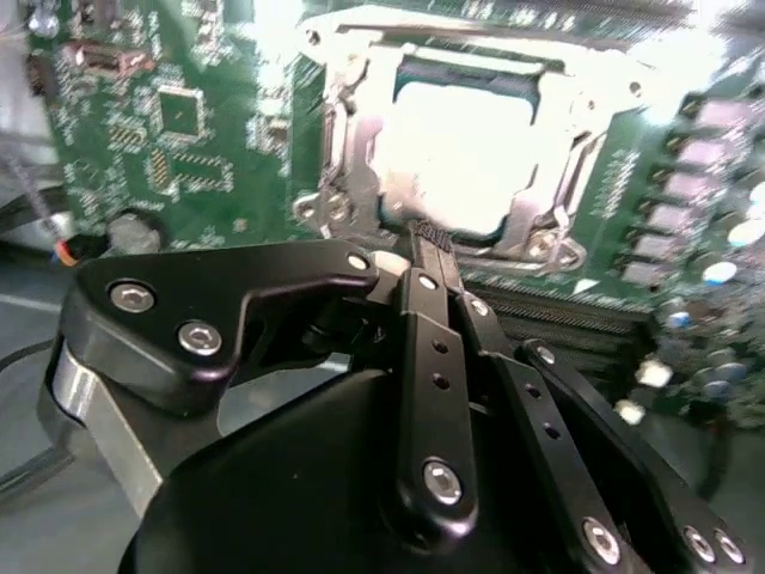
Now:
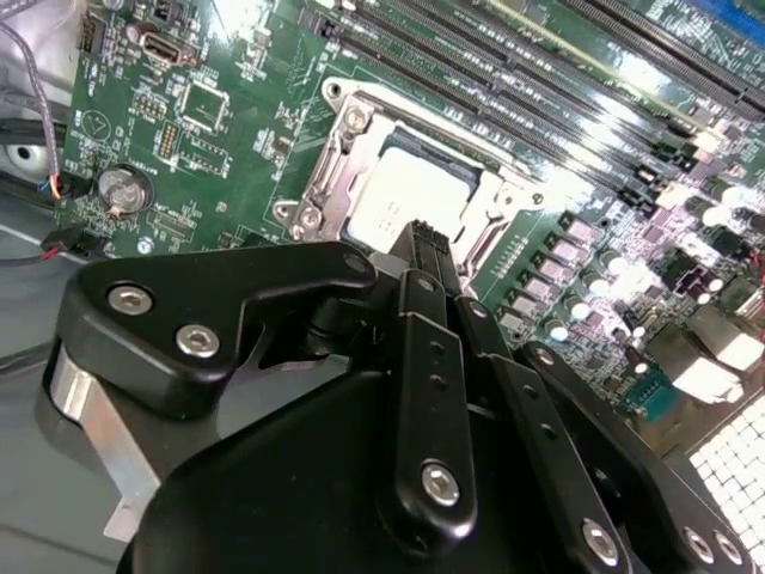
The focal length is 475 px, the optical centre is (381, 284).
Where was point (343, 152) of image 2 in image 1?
[349, 114]
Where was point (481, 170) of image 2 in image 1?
[537, 76]
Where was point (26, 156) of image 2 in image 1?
[51, 228]
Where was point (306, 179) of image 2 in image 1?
[317, 163]
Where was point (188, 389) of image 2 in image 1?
on the gripper
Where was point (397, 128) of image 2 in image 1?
[406, 57]
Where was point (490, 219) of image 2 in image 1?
[574, 139]
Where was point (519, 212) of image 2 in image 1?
[613, 117]
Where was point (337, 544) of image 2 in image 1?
on the gripper
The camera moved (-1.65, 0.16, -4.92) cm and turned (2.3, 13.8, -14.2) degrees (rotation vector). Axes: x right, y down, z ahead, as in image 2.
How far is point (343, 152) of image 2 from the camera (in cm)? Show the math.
In image 1: (349, 114)
Lens distortion: small
Without the rotation = (349, 114) rotated by (-2.3, -13.8, 14.2) degrees = (275, 113)
Shift in x = 275 - 343 = -68 px
Pixels from centre = 275 - 381 = -106 px
Depth = (focal length * move right - pixels from centre * move ahead) / shift = (475 * (-1.65) - (-106) * (-4.92)) / (-68) = (-783.75 - 521.52) / (-68) = -1305.27 / (-68) = 19.2 cm
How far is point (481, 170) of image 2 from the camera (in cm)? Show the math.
In image 1: (537, 76)
Lens distortion: small
Without the rotation = (537, 76) rotated by (-2.3, -13.8, 14.2) degrees = (457, 137)
Shift in y = 137 - 170 = -33 px
Pixels from centre = 137 - 284 = -147 px
Depth = (focal length * move down - pixels from centre * move ahead) / shift = (475 * 0.16 - (-147) * (-4.92)) / (-33) = (76 - 723.24) / (-33) = -647.24 / (-33) = 19.6 cm
